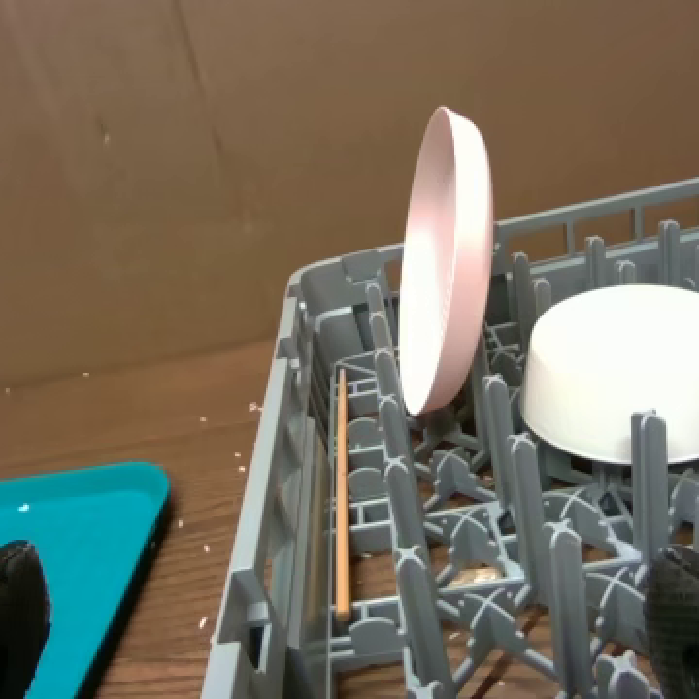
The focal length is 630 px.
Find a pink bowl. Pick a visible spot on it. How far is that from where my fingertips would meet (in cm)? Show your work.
Where the fingertips would meet: at (342, 578), depth ~ 9.5 cm
Pink bowl: at (463, 214), depth ~ 29.9 cm
Ahead = object depth - fingertip depth = 29.9 - 9.5 = 20.4 cm
Right of the fingertips ~ 5.7 cm
Down from the fingertips ~ -9.8 cm
Total distance = sqrt(ahead**2 + right**2 + down**2) = sqrt(20.4**2 + 5.7**2 + (-9.8)**2) = 23.3 cm
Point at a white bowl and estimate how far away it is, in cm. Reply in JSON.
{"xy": [635, 350], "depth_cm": 29.2}
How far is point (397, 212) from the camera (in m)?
0.579
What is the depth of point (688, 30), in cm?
49.4
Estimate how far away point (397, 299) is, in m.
0.510
